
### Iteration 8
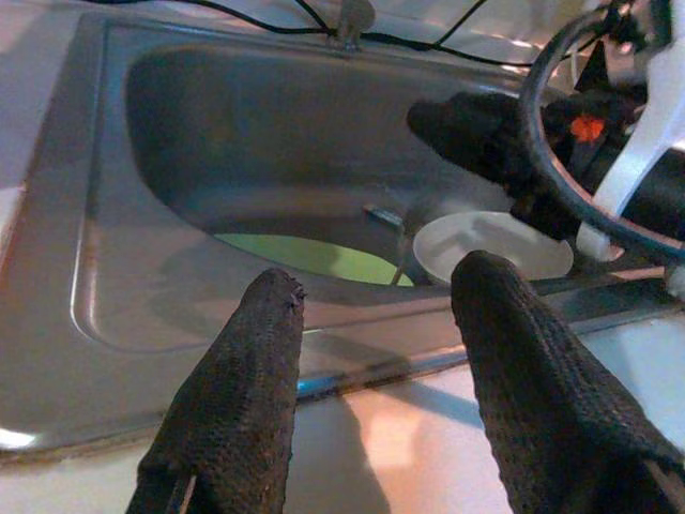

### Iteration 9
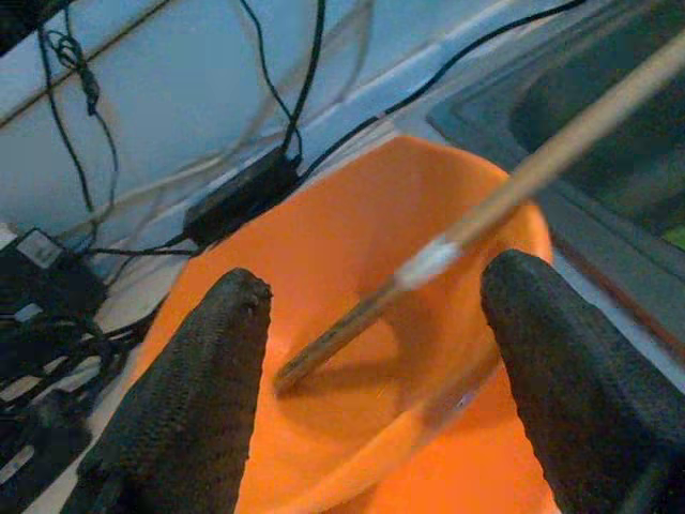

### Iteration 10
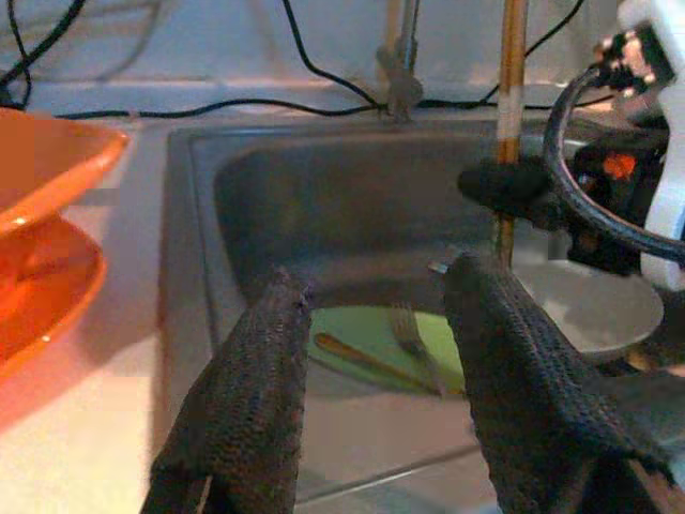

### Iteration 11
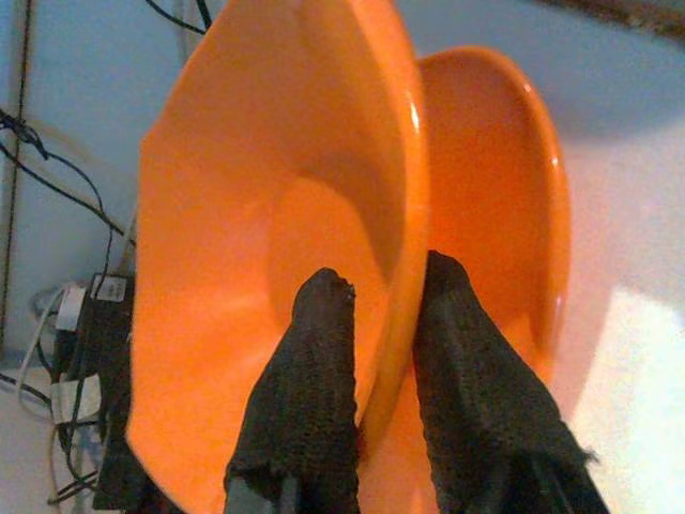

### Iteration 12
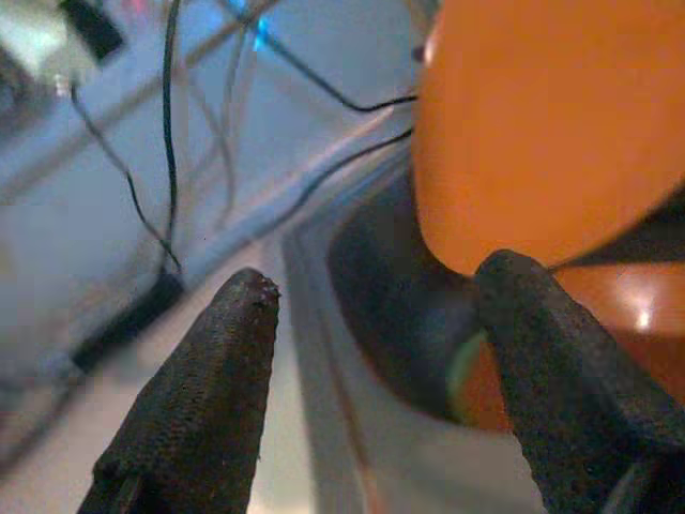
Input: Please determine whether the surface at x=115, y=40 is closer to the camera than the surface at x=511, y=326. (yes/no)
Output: No.
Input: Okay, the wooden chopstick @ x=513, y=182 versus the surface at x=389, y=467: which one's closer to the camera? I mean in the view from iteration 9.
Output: The surface at x=389, y=467.
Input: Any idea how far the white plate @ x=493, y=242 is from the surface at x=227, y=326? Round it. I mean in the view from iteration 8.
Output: 19 inches.
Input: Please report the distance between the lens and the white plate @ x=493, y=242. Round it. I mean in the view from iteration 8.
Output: 20 inches.
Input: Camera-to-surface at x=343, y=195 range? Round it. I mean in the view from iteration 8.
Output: 22 inches.
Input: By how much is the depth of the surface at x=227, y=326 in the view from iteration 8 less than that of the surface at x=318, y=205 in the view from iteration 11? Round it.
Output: 4 inches.
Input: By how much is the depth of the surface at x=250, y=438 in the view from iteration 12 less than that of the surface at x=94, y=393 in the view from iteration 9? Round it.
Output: 11 inches.
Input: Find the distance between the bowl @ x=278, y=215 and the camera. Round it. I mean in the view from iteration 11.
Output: 8 inches.
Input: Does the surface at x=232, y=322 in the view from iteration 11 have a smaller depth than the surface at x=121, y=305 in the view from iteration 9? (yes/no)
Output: Yes.
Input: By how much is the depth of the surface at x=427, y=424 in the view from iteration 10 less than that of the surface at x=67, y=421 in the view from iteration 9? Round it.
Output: 6 inches.
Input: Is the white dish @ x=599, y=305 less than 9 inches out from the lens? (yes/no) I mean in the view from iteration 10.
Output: No.
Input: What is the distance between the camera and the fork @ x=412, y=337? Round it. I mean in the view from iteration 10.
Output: 18 inches.
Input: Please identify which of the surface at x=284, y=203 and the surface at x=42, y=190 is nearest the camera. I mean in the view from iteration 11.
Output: The surface at x=284, y=203.
